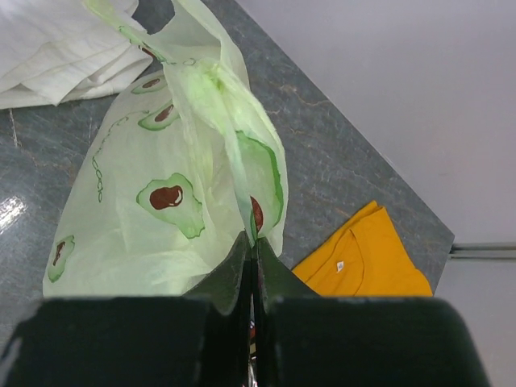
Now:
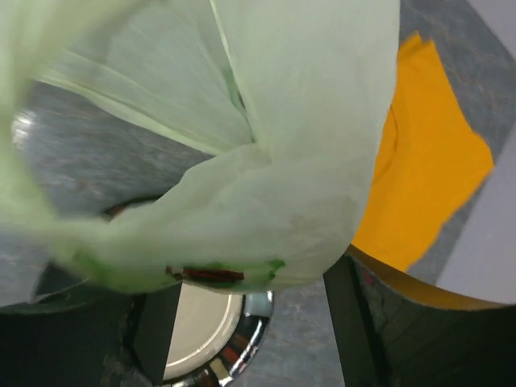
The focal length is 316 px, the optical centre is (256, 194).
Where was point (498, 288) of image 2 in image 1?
out of view
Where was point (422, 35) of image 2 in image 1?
[378, 202]
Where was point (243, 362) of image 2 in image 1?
out of view
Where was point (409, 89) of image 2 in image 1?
[370, 236]
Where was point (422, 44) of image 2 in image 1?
[378, 207]
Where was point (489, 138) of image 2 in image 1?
[428, 272]
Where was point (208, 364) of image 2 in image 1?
out of view
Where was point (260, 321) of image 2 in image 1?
out of view
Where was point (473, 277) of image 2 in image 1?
out of view
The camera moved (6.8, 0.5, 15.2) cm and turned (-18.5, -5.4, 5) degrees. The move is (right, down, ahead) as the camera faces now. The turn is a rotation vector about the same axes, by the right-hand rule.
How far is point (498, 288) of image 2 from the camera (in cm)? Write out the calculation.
In image 1: out of view, so can't triangulate
Estimated depth ≈ 42.7 cm
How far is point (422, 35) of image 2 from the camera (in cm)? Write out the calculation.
In image 1: (378, 202)
Lens distortion: small
With the camera's turn undone = (378, 202) rotated by (18.5, 5.4, -5) degrees = (417, 82)
Shift in y = 82 − 35 = 47 px
Pixels from centre = 82 − 194 = -112 px
Depth = (focal length × move down − pixels from centre × move ahead) / shift = (316 × 0.5 − (-112) × 15.2) / 47 = (158 − (-1702.4)) / 47 = 1860.4 / 47 = 39.6 cm
